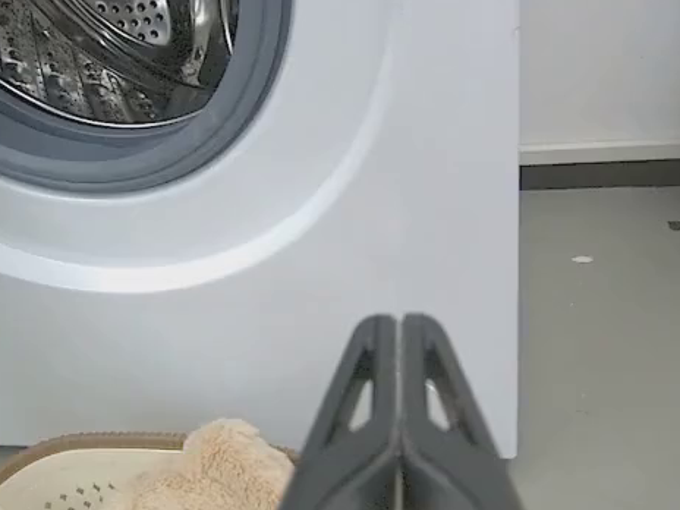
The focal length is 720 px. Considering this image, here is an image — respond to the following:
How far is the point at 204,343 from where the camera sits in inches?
23.95

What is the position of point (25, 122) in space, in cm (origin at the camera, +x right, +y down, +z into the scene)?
(-25.2, -10.7, 60.2)

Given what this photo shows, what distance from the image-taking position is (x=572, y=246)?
93.1 centimetres

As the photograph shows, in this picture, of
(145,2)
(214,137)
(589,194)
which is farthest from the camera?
(589,194)

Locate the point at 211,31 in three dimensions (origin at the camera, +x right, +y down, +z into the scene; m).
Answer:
(-0.148, -0.261, 0.865)

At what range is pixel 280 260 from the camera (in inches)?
21.31

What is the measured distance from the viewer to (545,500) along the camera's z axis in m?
0.630

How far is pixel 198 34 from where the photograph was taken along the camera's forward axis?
87.5 centimetres

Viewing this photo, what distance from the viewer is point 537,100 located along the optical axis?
3.144 feet

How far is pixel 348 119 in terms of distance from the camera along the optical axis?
19.00 inches

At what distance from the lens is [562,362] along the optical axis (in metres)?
0.767

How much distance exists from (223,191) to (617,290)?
1.732 ft

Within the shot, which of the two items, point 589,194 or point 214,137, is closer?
point 214,137

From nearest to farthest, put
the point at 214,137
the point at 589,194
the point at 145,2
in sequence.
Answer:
the point at 214,137, the point at 145,2, the point at 589,194

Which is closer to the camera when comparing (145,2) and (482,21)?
(482,21)

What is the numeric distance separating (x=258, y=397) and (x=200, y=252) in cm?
15.0

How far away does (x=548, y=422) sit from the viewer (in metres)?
0.702

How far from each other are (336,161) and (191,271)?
6.10 inches

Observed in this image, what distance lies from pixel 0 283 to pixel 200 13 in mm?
411

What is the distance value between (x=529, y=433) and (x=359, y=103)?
0.394m

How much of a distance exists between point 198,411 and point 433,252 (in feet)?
0.936

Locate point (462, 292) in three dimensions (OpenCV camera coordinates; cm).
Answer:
(9.1, 2.7, 53.0)

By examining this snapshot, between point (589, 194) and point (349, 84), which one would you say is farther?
point (589, 194)
